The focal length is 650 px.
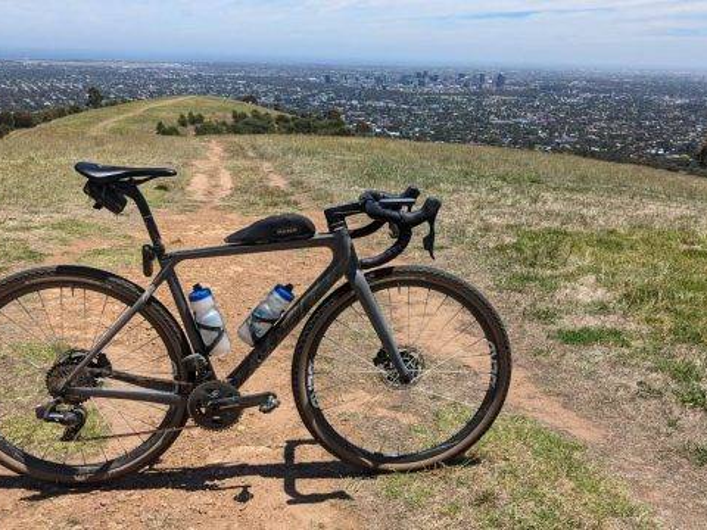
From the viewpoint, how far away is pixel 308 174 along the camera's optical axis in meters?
25.8

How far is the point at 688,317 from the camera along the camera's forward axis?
28.4 ft

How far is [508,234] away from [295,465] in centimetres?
985

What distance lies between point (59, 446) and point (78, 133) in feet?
172

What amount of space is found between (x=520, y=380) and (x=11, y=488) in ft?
16.2

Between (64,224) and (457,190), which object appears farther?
(457,190)

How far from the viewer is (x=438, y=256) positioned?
493 inches

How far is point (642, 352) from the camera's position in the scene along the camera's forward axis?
7718mm

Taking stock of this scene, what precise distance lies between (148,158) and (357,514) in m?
31.3

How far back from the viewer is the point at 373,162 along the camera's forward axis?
1282 inches

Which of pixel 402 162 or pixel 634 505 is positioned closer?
pixel 634 505

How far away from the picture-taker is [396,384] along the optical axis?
5.25 metres

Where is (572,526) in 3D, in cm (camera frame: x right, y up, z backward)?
(155, -185, -456)

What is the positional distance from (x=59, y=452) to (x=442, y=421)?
324cm

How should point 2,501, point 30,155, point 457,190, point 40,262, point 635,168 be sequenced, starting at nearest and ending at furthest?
1. point 2,501
2. point 40,262
3. point 457,190
4. point 30,155
5. point 635,168

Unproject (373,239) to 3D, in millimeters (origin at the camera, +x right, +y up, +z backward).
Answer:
(439, 563, -14269)

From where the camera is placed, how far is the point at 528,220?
1620cm

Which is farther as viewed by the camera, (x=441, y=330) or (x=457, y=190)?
(x=457, y=190)

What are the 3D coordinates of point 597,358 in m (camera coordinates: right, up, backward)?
(2.91, -1.12, -7.69)

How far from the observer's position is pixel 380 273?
487cm

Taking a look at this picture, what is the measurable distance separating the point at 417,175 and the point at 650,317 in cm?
1945

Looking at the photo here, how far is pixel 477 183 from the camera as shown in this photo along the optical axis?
1051 inches

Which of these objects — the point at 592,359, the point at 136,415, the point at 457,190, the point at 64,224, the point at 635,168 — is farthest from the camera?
the point at 635,168
